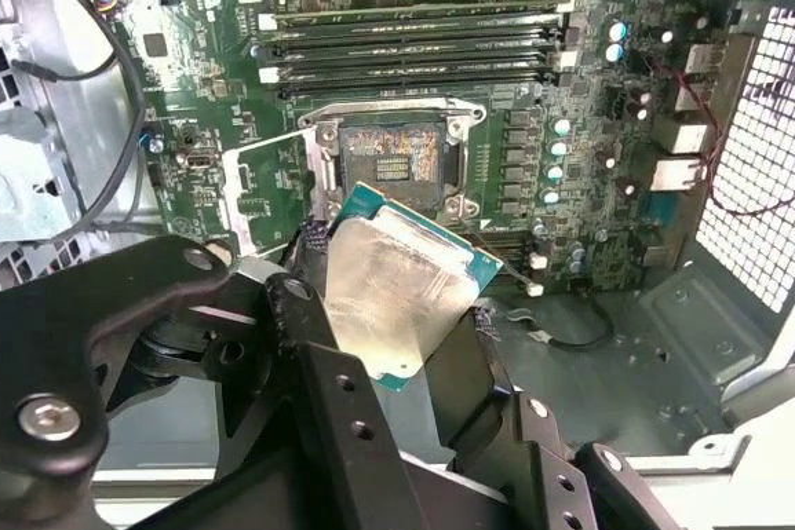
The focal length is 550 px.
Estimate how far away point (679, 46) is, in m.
0.270
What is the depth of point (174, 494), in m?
0.257
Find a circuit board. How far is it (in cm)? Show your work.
Pixel: (506, 117)
Opposite edges: (146, 145), (703, 145)
Size in pixels = 703 - 146 = 557 px
Real size ≈ 29.8 cm
Distance from the camera = focal length · real size / size in pixels = 550 · 29.8 / 557 = 29.4 cm
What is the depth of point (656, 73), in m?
0.277
